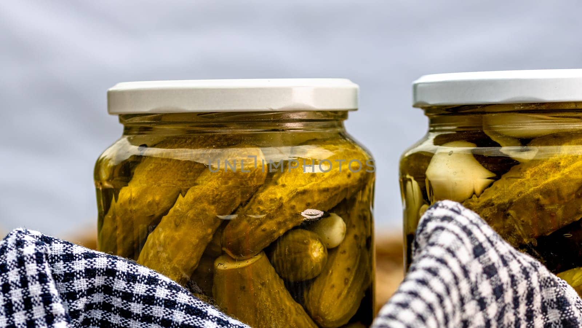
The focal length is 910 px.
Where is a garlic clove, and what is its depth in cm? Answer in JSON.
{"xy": [455, 173], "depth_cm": 30.0}
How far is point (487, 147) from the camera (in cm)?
30.2
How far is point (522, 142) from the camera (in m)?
0.299
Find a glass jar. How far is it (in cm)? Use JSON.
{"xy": [243, 196], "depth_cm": 29.6}
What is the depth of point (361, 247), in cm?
31.8
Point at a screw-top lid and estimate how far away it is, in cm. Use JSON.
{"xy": [232, 96], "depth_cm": 29.4}
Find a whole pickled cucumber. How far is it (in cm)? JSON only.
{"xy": [294, 197], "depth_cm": 29.8}
